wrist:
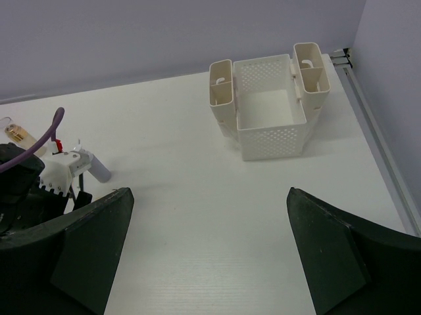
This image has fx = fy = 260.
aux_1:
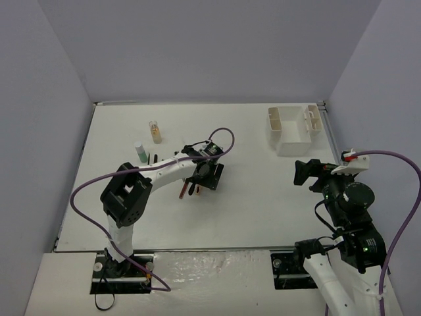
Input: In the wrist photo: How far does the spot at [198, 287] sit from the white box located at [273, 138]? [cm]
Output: 28.2 centimetres
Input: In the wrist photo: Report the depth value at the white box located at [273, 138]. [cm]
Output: 46.8 centimetres
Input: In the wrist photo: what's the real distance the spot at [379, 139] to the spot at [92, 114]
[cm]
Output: 70.2 centimetres
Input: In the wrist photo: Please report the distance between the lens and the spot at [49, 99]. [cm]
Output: 79.5 centimetres
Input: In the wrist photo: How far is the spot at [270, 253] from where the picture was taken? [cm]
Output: 42.4 centimetres
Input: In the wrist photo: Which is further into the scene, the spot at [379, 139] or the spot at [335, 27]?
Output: The spot at [335, 27]
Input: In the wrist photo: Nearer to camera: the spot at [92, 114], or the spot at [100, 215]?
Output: The spot at [100, 215]
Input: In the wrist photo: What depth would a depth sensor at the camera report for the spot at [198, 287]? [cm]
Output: 41.5 centimetres
